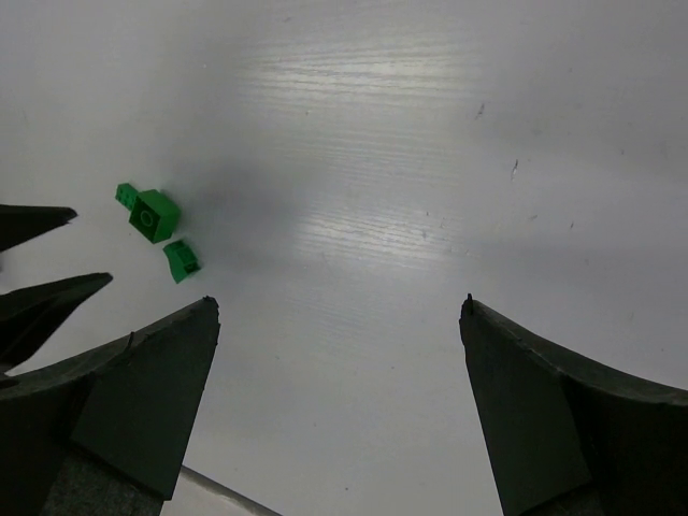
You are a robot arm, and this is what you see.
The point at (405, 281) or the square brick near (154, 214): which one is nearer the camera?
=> the point at (405, 281)
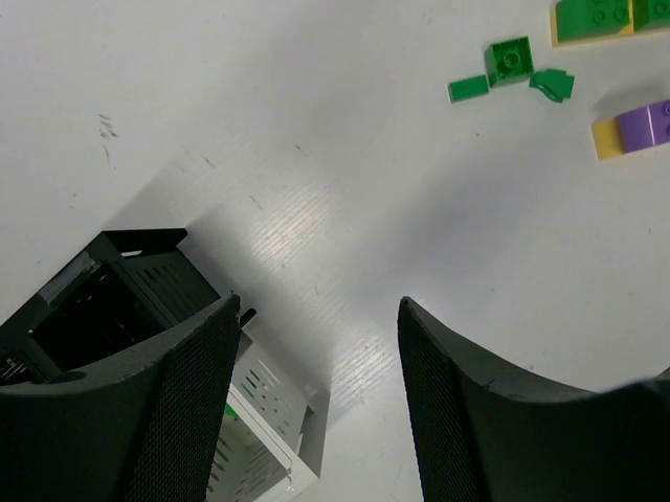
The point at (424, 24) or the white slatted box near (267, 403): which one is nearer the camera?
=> the white slatted box near (267, 403)
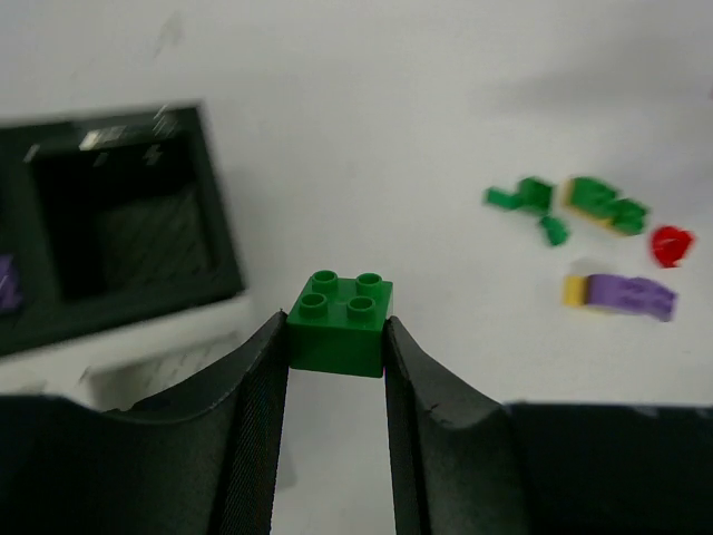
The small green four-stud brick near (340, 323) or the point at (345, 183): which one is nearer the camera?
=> the small green four-stud brick near (340, 323)
